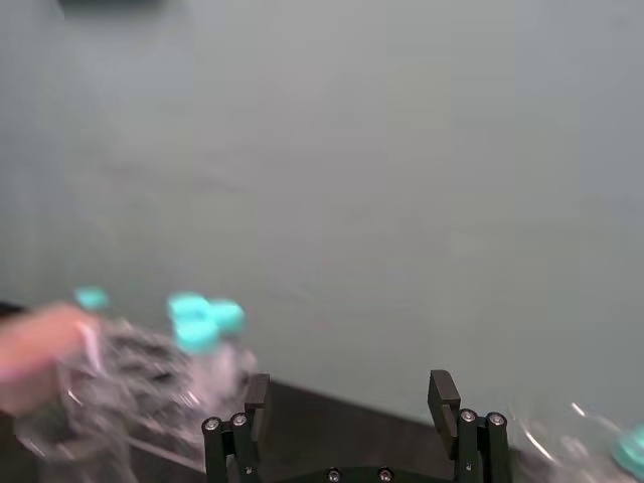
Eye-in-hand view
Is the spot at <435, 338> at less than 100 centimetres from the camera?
Yes.
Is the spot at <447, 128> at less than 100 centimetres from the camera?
Yes.
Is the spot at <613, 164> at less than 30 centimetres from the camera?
No.
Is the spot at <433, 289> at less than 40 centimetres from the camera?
No.
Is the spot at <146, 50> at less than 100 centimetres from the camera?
Yes.
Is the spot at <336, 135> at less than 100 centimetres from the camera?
Yes.
